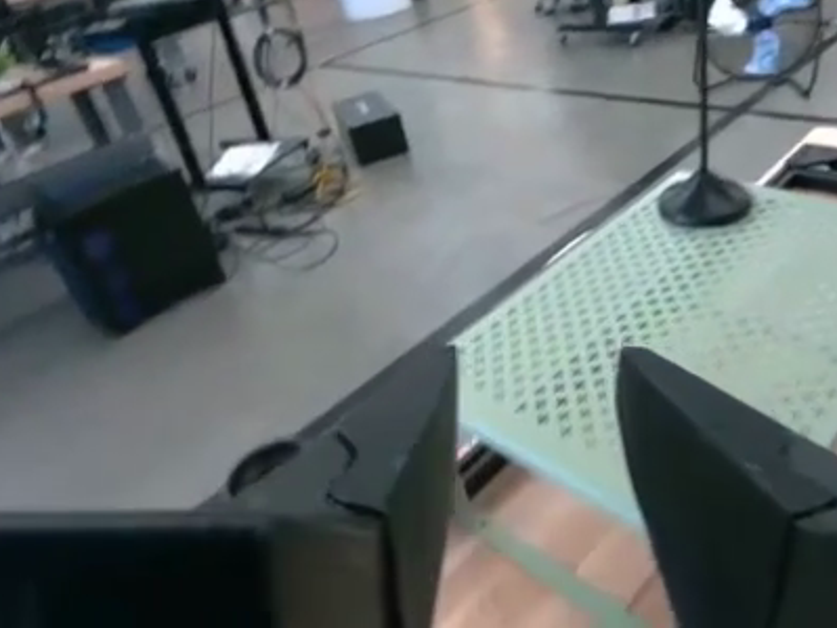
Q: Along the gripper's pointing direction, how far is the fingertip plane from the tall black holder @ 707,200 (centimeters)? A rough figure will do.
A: about 34cm
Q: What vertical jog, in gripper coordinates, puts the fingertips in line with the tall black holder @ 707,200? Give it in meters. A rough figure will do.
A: down: 0.06m
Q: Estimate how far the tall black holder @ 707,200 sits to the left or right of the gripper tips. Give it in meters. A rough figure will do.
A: right: 0.14m
